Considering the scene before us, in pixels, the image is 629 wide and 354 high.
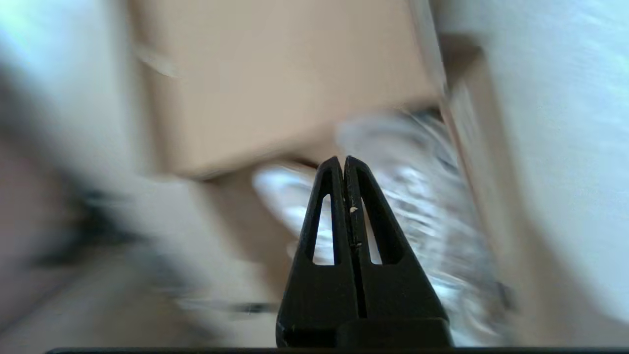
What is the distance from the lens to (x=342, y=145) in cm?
27.3

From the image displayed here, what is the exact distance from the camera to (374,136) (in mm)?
260

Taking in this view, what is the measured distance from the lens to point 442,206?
0.26 metres

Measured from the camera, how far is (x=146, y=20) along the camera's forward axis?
298 millimetres

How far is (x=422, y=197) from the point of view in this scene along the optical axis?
0.864 ft

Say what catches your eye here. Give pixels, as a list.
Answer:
- shoe [428, 206]
